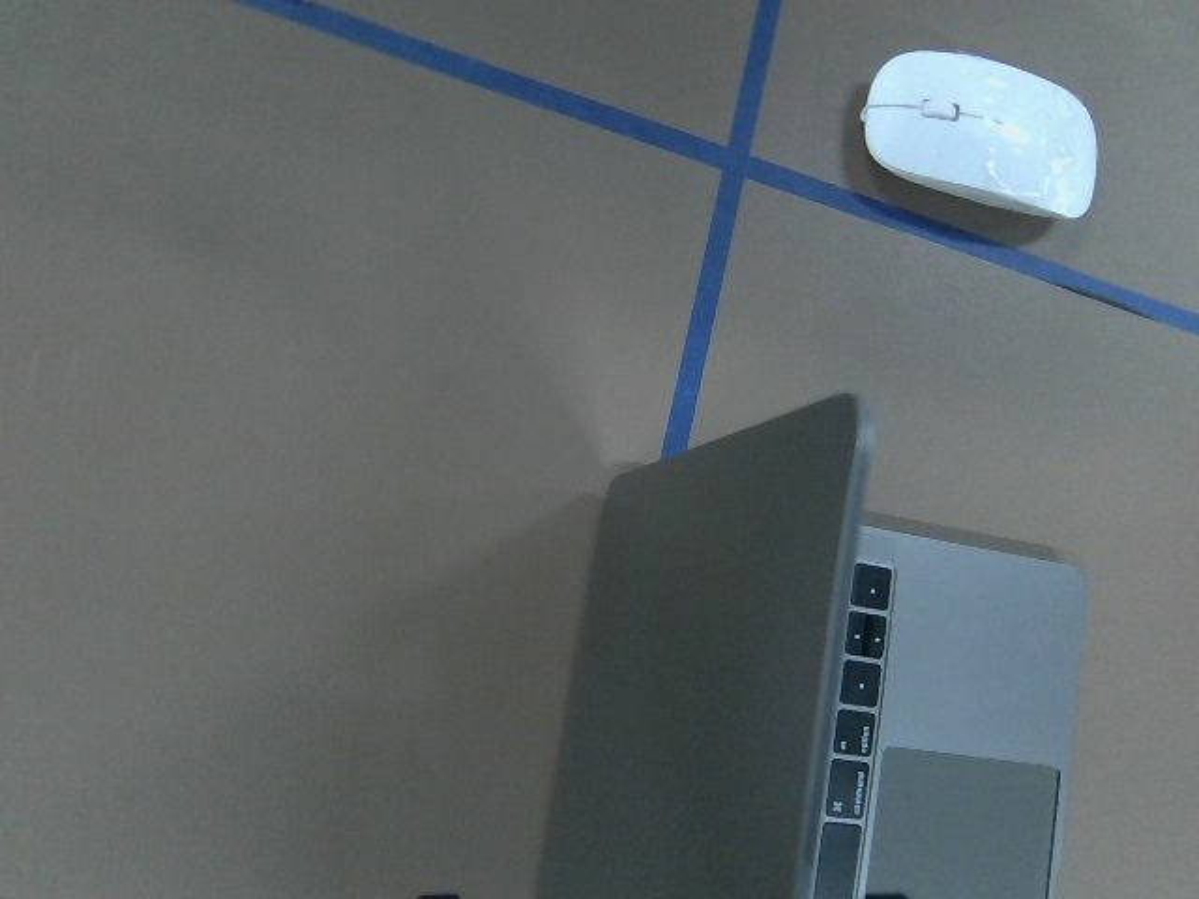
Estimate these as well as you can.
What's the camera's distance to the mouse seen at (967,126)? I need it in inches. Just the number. 14.2
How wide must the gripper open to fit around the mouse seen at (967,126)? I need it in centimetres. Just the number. 6.0
